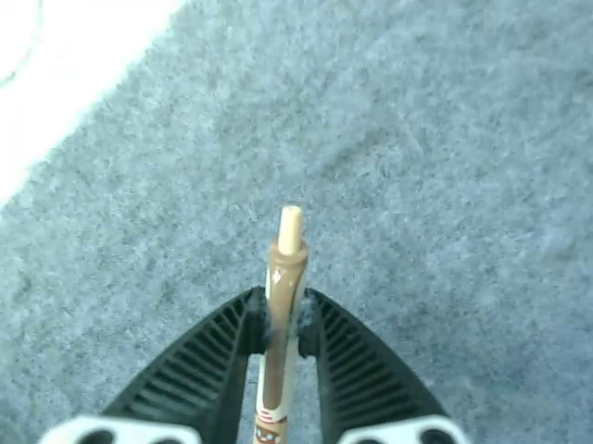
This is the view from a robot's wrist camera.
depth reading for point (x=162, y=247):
17.9 centimeters
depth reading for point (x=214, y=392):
8.6 centimeters
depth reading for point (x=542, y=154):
14.6 centimeters
